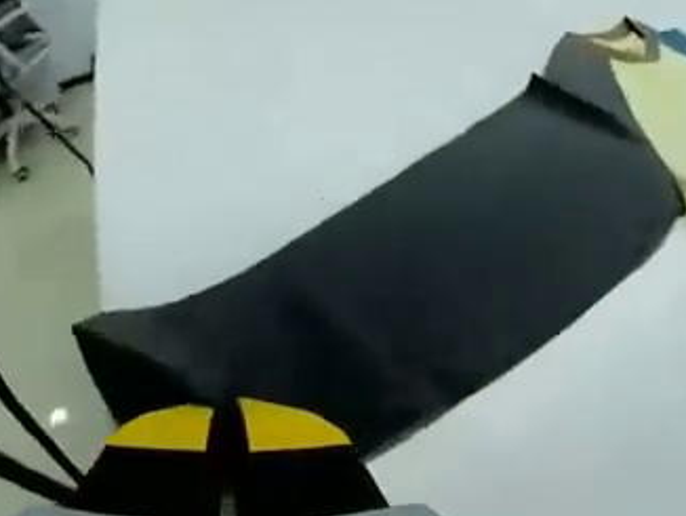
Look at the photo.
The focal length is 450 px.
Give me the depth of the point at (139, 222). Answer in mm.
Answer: It's 232 millimeters away.
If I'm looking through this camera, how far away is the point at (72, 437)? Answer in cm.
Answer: Depth: 84.9 centimeters.
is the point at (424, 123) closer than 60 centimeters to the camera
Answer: yes
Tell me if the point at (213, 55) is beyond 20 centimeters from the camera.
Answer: yes
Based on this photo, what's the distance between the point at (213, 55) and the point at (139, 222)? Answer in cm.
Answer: ~21.3 centimeters
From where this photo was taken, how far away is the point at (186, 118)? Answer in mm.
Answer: I'd estimate 298 millimeters.
